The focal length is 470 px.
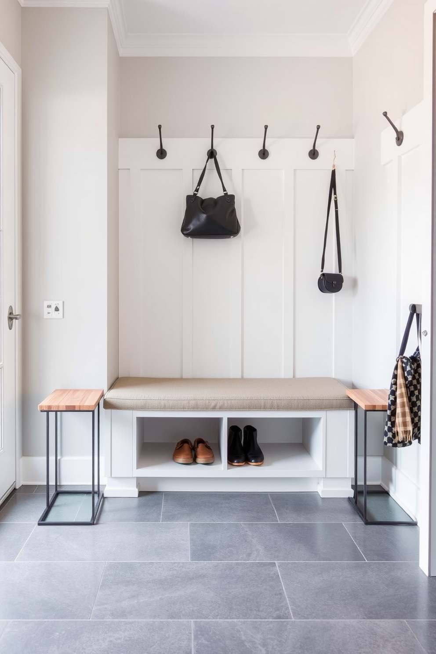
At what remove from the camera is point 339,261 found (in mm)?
2730

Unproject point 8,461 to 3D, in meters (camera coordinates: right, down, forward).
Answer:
(-1.06, 0.69, 2.37)

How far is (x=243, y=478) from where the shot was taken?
2482mm

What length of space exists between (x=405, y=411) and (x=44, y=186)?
2067 mm

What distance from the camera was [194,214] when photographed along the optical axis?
261 centimetres

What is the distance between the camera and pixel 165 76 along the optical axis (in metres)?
2.79

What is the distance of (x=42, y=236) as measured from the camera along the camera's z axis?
246cm

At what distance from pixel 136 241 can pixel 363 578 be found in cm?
206

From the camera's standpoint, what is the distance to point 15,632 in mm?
1436

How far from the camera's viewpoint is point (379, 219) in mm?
2459

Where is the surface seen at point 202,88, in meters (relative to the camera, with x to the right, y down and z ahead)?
(-0.09, -1.43, 2.79)

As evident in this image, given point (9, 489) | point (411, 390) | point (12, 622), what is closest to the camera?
point (12, 622)

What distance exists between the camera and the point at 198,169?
2770mm

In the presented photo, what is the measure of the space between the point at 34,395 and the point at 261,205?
168 cm

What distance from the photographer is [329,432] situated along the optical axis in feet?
7.81

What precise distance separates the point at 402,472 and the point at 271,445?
0.76 meters

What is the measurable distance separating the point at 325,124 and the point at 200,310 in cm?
135

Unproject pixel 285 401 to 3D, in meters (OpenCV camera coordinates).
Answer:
(0.34, 0.38, 2.35)

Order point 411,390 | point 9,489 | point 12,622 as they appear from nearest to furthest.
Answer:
point 12,622 → point 411,390 → point 9,489

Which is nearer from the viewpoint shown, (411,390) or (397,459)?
(411,390)

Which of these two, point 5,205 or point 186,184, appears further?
point 186,184

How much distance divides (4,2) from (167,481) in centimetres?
247
